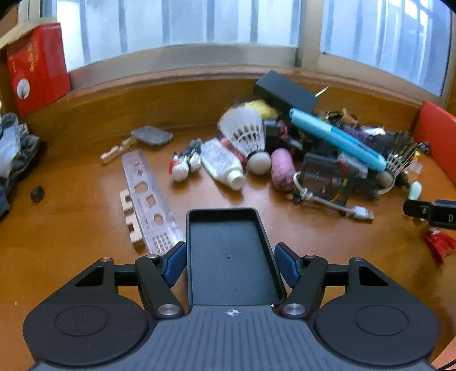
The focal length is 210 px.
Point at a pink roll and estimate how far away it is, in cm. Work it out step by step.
Position in the image: (282, 169)
Opposite edges: (271, 170), (295, 169)
Span in the image = sqrt((295 - 271)**2 + (170 - 169)**2) = 24 px
Actual span ~ 2.7 cm
Depth = focal length * actual span / span in the image = 210 * 2.7 / 24 = 23.6 cm
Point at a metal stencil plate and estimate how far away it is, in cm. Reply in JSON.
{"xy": [148, 196], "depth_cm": 22.9}
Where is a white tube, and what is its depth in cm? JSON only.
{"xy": [224, 164], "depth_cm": 25.5}
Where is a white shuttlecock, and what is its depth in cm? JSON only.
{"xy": [248, 133], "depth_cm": 26.8}
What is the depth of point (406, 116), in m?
0.406
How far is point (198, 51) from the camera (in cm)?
38.9
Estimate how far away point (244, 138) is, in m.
0.268
